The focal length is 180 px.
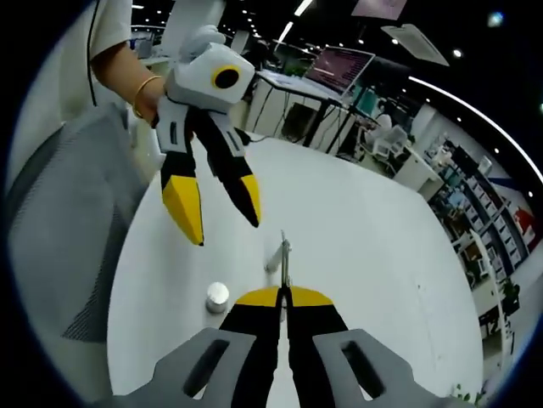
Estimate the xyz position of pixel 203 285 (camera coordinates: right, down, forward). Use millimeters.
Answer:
(-95, 95, 192)

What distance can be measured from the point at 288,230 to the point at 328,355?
26.1cm

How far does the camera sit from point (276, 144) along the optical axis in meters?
0.51

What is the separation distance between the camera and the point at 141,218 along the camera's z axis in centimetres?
21.0

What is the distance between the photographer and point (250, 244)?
0.851ft

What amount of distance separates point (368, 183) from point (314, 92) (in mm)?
369

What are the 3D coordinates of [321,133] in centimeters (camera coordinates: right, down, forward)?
(48.3, -87.4, 196.9)

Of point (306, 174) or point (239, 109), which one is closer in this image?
point (306, 174)

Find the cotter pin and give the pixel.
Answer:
(286, 257)

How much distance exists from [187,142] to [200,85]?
54mm

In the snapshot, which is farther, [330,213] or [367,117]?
[367,117]

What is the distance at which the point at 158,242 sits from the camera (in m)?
0.20

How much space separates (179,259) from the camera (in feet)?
0.66

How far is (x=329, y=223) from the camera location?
1.165 feet

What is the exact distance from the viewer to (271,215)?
31.2cm

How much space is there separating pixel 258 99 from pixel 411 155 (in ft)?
9.45

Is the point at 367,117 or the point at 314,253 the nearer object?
the point at 314,253

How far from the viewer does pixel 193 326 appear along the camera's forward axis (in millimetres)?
152
